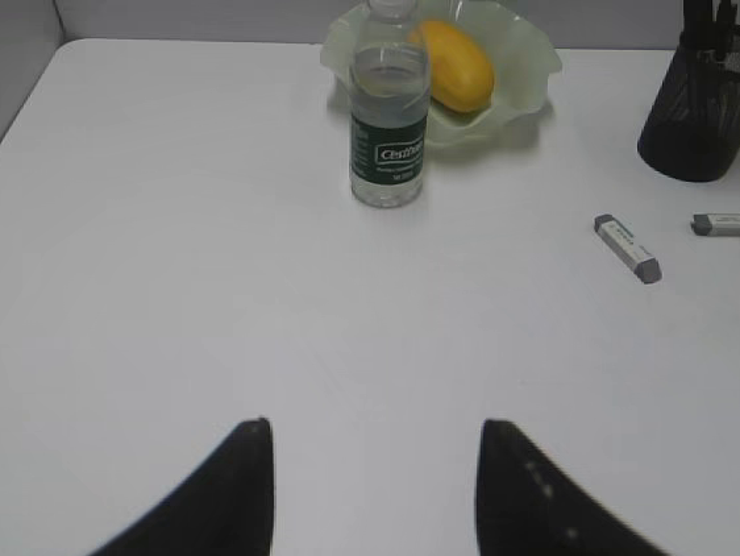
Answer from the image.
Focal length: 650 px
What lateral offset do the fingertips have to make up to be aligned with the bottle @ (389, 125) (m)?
right 0.016 metres
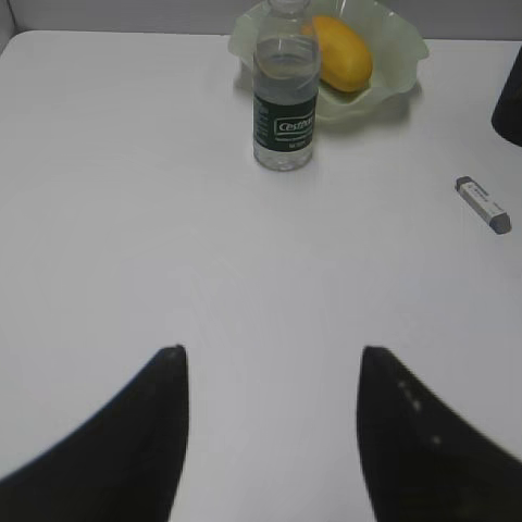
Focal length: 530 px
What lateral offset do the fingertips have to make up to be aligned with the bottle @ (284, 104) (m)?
right 0.016 metres
